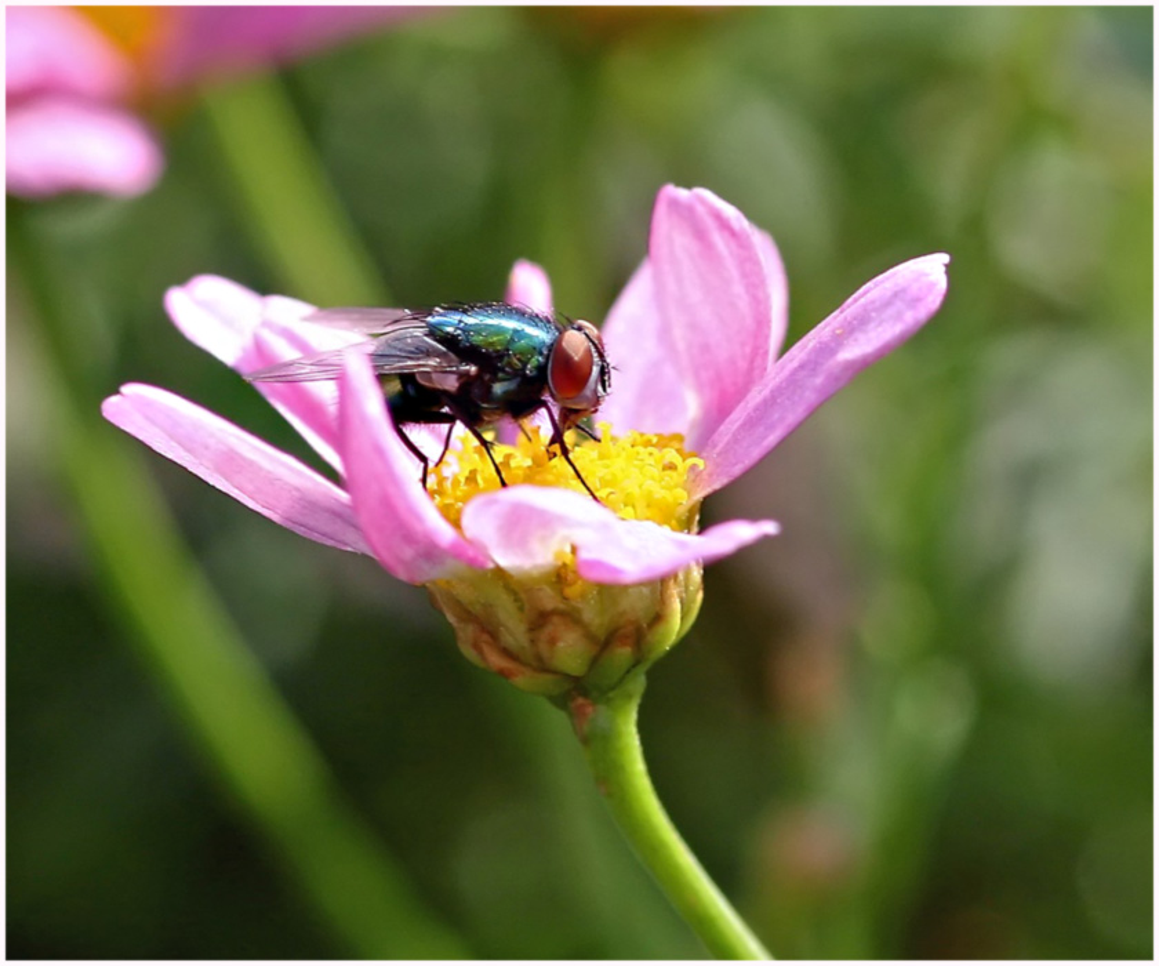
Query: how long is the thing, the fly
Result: 0.4in.
